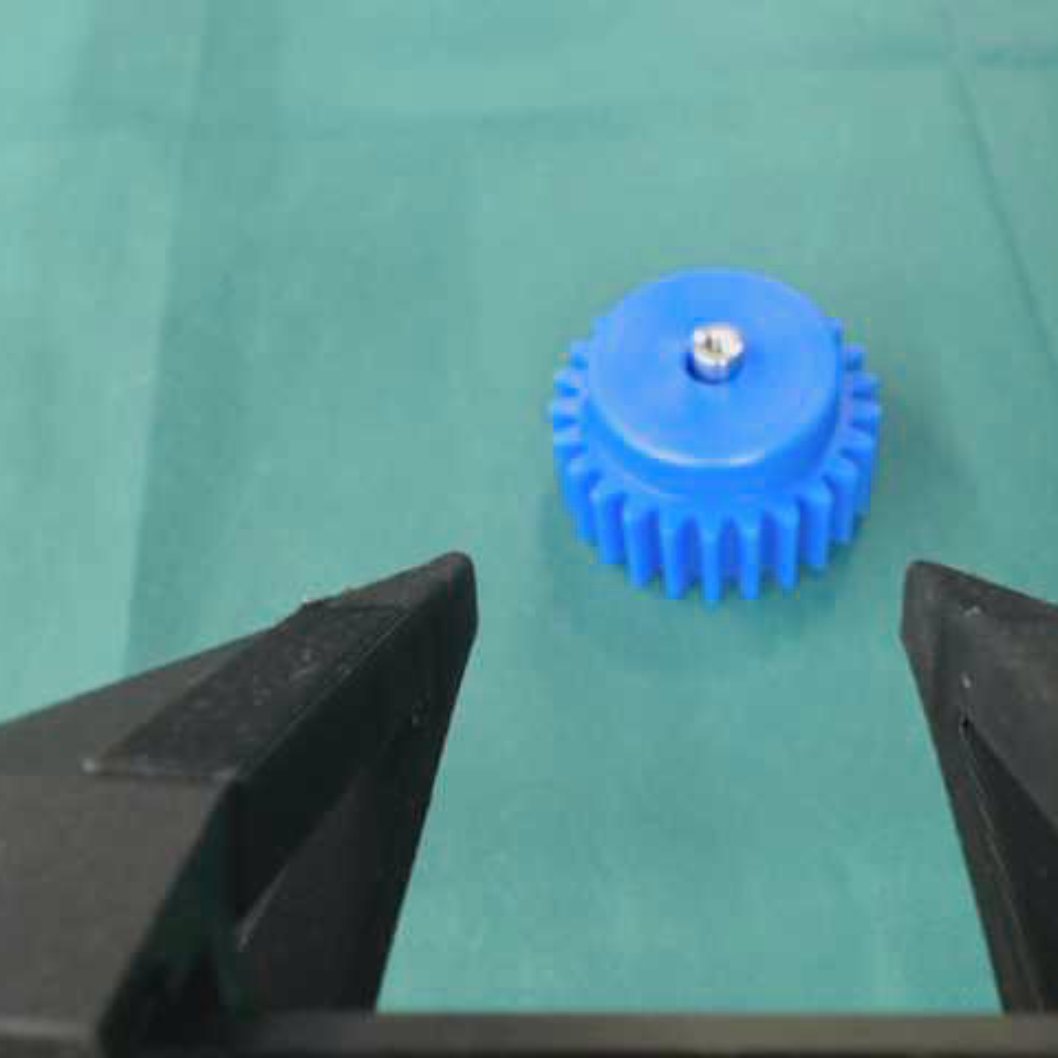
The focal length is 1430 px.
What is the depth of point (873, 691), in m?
0.334
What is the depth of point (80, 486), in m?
0.371
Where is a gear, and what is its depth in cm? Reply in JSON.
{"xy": [715, 435], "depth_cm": 31.9}
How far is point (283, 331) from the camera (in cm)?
39.7
